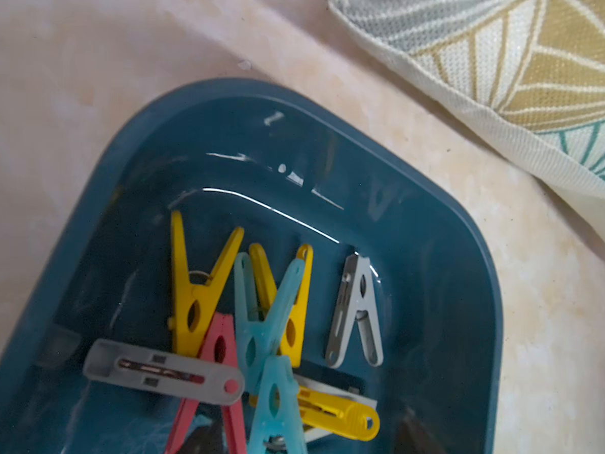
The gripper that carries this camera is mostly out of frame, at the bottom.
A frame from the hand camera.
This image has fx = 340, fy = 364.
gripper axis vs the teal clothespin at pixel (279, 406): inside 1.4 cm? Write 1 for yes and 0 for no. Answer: 0
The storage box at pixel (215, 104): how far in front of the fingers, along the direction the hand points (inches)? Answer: Approximately 1.7 in.
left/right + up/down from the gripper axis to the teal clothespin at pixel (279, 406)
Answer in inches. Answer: You'd move 0.4 in to the left and 1.0 in down.
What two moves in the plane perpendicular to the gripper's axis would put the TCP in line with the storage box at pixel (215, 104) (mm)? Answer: The sideways and vertical offset from the gripper's axis to the storage box at pixel (215, 104) is 27 mm to the left and 78 mm up.
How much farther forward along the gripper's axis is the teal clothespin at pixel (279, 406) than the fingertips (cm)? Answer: Roughly 3.2 cm ahead of the tips.
